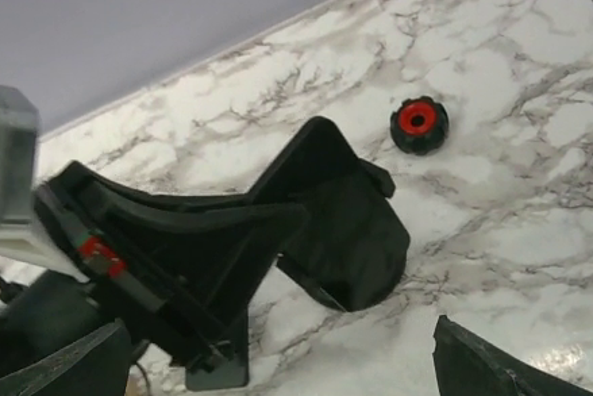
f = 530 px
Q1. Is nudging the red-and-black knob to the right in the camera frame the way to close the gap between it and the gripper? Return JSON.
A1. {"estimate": "no"}

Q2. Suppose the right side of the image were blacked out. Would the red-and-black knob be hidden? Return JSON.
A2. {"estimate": "yes"}

